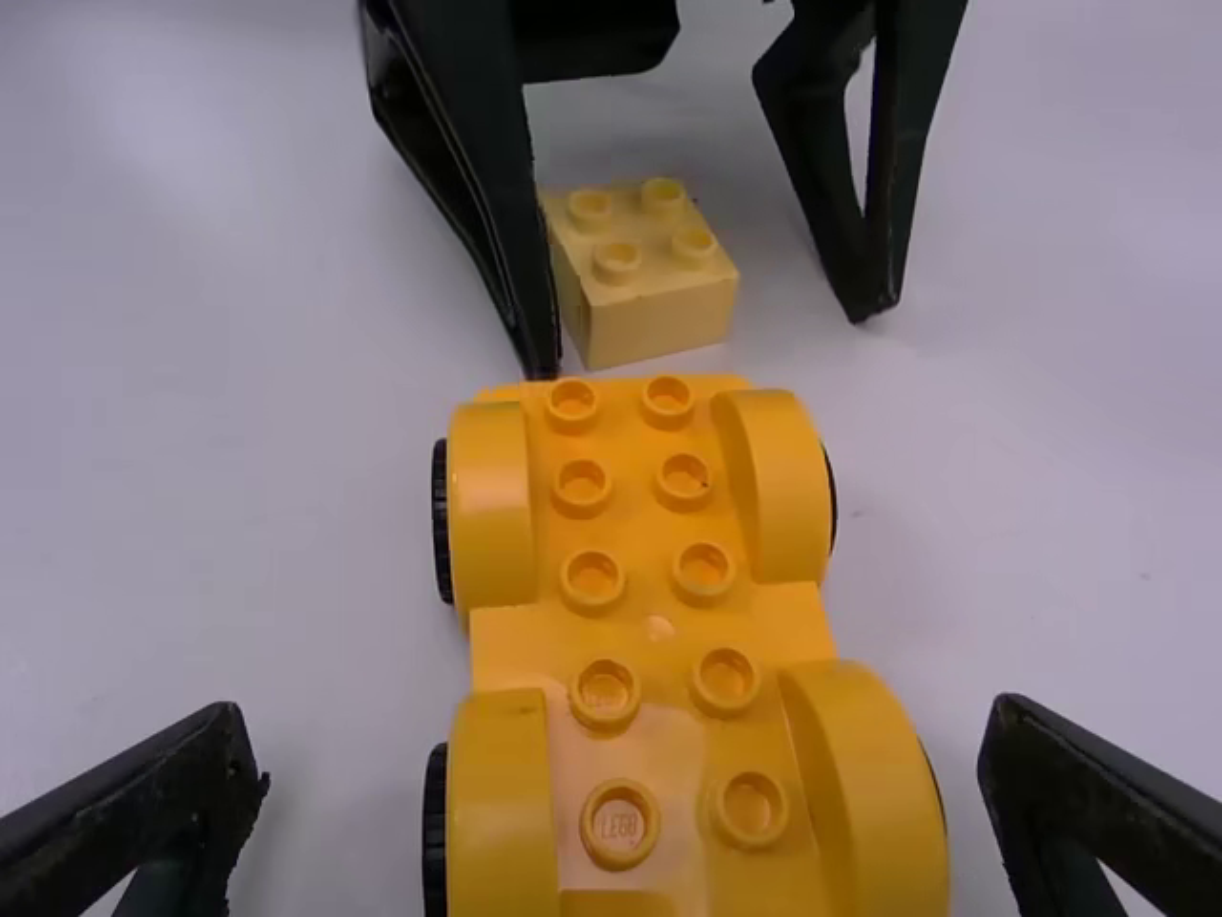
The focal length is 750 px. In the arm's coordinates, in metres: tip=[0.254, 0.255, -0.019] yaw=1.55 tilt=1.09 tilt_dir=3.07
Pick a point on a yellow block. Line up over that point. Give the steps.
Yellow block: pixel (646, 281)
Where the gripper would land: (618, 742)
Offset right in the image ≈ 0.006 m
Offset up in the image ≈ 0.088 m
Image right, in the arm's axes = (cos(yaw), sin(yaw)) = (cos(1.55), sin(1.55)) = (0.021, 1.000)
Image up, in the arm's axes = (-sin(yaw), cos(yaw)) = (-1.000, 0.021)
Move = offset right · image right + offset up · image up = 0.006 · (0.021, 1.000) + 0.088 · (-1.000, 0.021) = (-0.088, 0.008) m
Goal = tip + move = (0.254, 0.255) + (-0.088, 0.008) = (0.166, 0.263) m
Length of the move = √((-0.088)² + 0.008²) = 0.088 m
Lined up before the move (within 0.02 m)? 0.088 ≥ 0.02, so no
